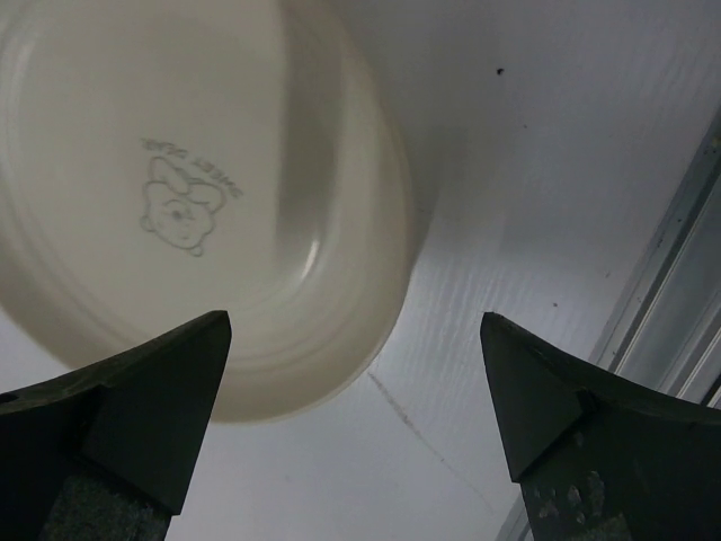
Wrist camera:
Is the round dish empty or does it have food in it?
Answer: The dish is empty.
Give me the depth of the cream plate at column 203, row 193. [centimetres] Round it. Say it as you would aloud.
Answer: eighteen centimetres
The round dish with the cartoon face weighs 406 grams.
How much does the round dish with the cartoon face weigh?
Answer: The dish weighs 406 grams.
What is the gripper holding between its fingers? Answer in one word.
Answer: Nothing
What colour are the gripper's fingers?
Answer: Black
